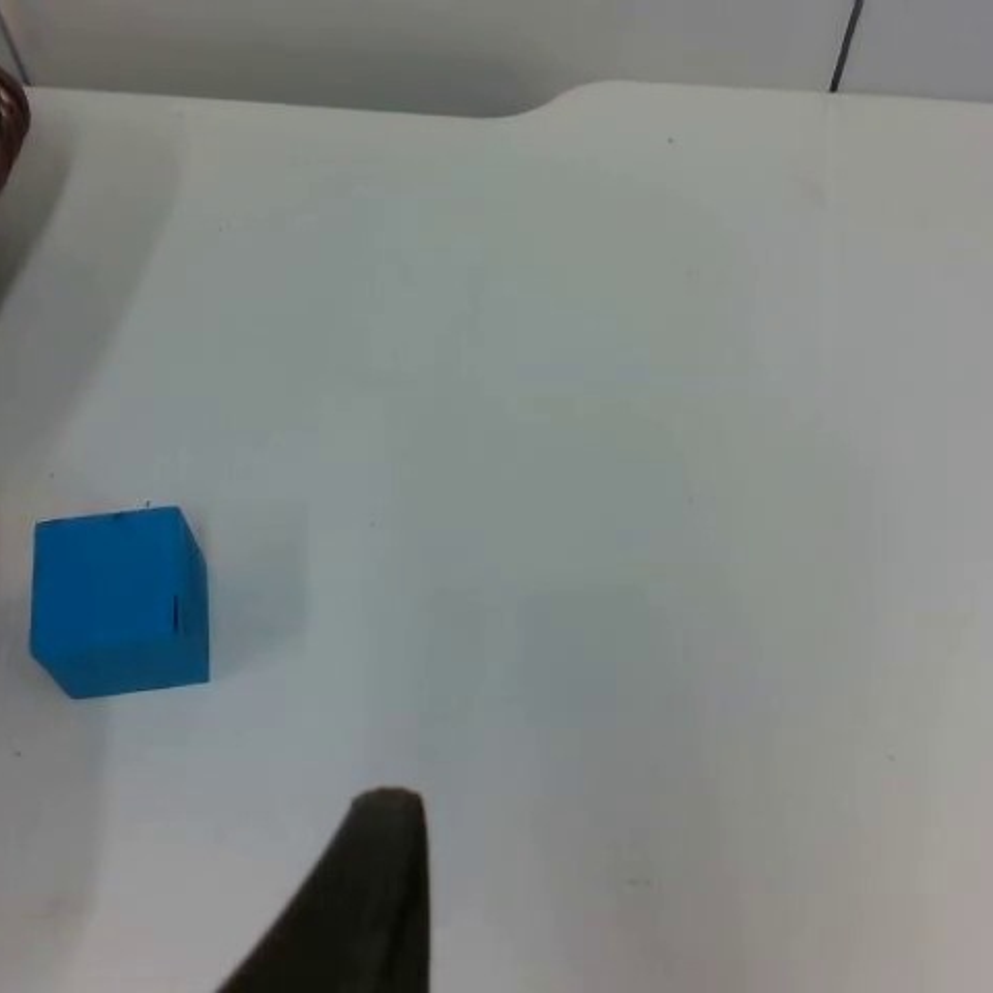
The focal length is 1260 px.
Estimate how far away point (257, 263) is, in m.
0.56
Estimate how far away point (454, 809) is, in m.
0.45
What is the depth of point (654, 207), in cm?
57.3
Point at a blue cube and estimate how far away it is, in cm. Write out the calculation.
Pixel: (123, 600)
Edges: (107, 514), (127, 691)
Apparent size = sqrt((127 - 107)^2 + (691 - 514)^2) = 178 px
True size ≈ 6.5 cm
Depth = focal length * true size / apparent size = 1260 * 6.5 / 178 = 46.0 cm
